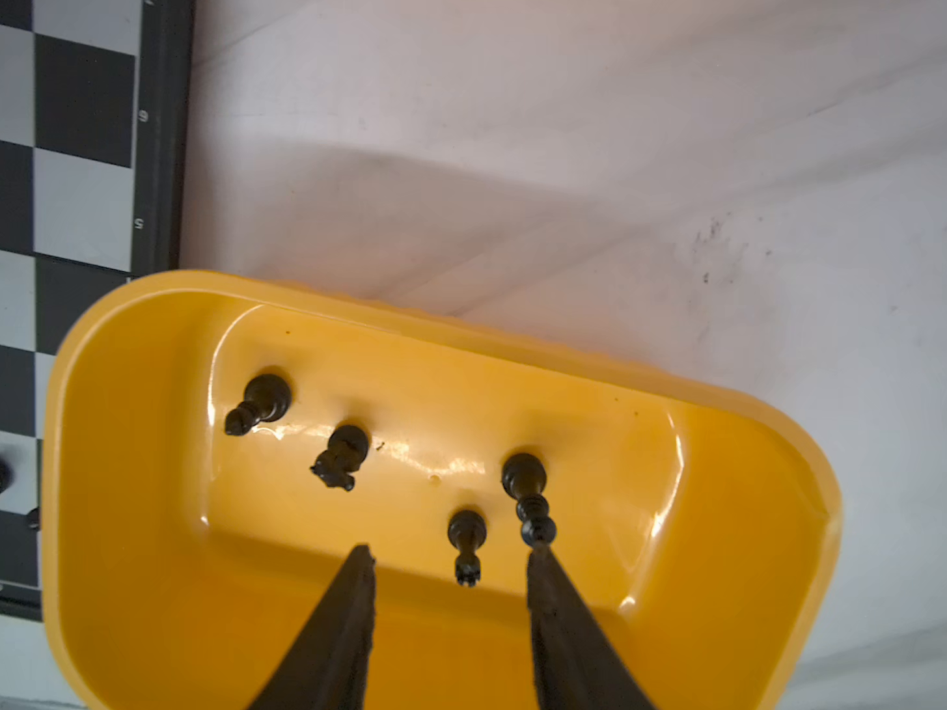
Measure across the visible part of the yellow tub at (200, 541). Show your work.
Physical size ≈ 24.1 cm
Edge pixels: (43, 501), (839, 501)
Size in the image = 839 − 43 = 796 px
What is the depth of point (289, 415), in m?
0.19
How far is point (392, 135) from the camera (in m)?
0.17
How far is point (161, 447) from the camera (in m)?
0.18
